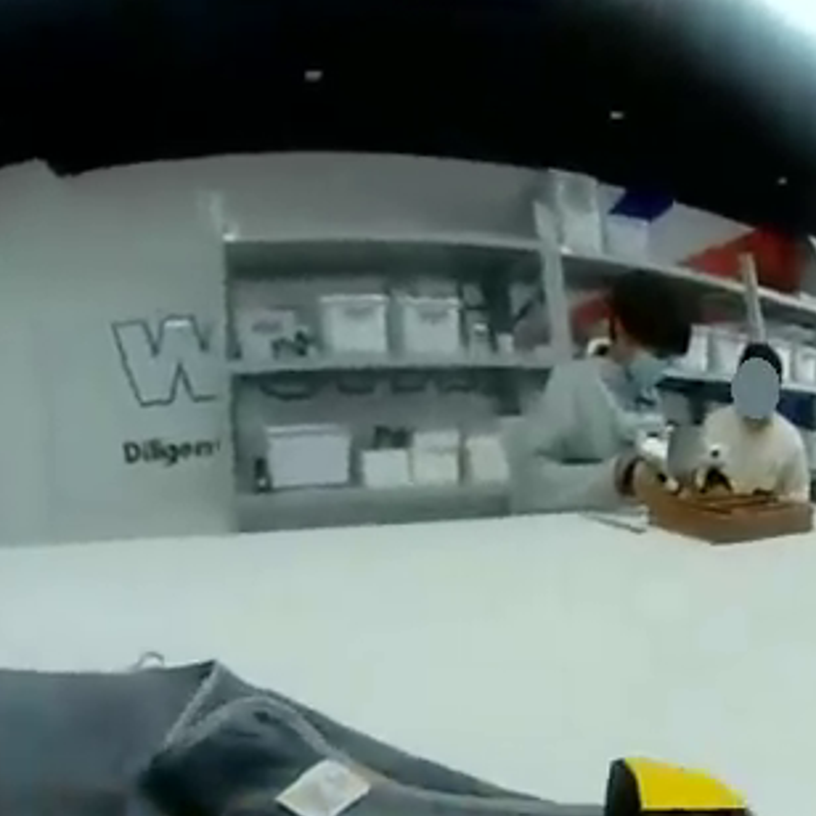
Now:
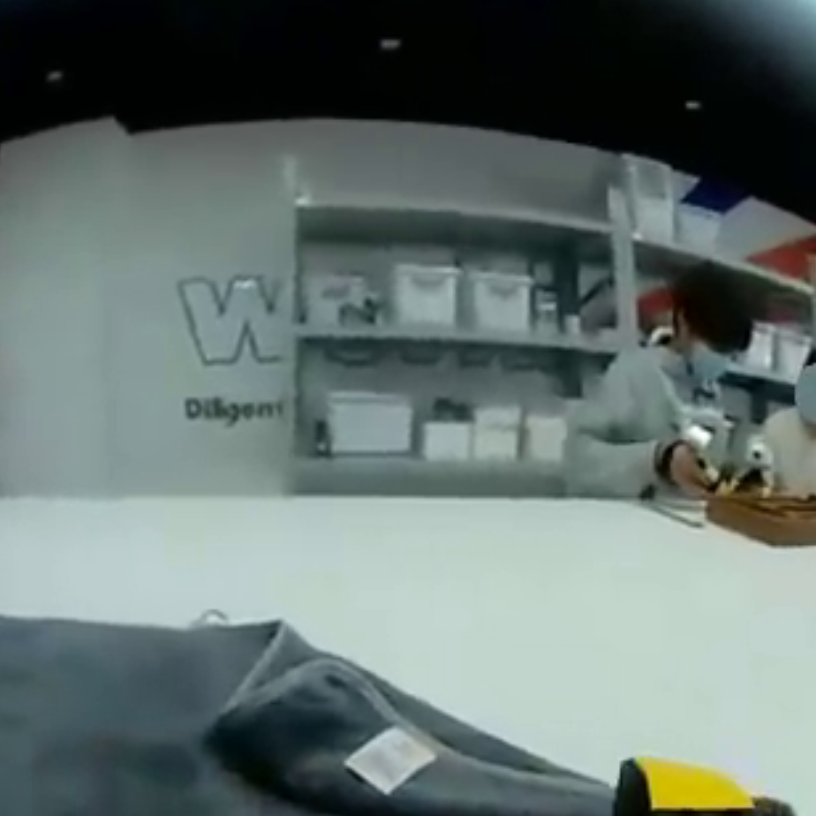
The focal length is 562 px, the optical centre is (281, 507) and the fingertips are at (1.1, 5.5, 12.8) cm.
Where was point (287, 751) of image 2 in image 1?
[219, 789]
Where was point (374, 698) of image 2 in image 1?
[306, 731]
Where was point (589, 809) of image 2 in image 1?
out of view
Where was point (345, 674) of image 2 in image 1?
[275, 709]
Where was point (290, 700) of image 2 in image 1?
[219, 738]
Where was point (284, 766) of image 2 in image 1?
[218, 805]
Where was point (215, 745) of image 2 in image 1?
[151, 787]
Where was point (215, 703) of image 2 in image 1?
[151, 745]
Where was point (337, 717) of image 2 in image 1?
[267, 752]
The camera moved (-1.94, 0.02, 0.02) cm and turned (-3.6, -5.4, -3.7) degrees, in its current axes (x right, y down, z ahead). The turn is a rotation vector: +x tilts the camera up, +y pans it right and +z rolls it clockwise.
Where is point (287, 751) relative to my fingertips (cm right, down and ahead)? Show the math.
In image 1: (219, 789)
Lens distortion: too large to triangulate
Depth: about 28.3 cm
Right of the camera: about 0.3 cm
Down from the camera: about 13.2 cm
From the fingertips = (right, down, depth) - fingertips = (0.3, 13.2, 28.3) - (1.1, 5.5, 12.8) = (-0.8, 7.7, 15.5) cm
Between the fingers? no
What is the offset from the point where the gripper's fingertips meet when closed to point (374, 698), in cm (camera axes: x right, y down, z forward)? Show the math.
In image 1: (306, 731)
Lens distortion: too large to triangulate
Depth: about 31.7 cm
Right of the camera: about 5.6 cm
Down from the camera: about 11.3 cm
From the fingertips = (right, down, depth) - fingertips = (5.6, 11.3, 31.7) - (1.1, 5.5, 12.8) = (4.5, 5.8, 18.9) cm
Between the fingers? no
